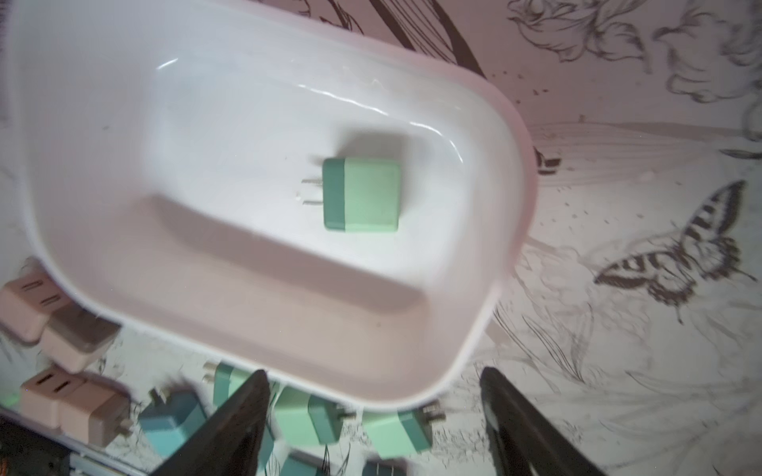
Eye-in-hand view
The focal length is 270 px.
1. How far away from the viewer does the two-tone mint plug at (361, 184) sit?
0.154 meters
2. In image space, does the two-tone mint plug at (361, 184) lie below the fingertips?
no
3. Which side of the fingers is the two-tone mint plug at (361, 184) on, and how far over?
left: 0.009 meters
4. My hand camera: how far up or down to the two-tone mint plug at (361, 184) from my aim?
up: 0.043 meters
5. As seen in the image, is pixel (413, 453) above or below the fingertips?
below
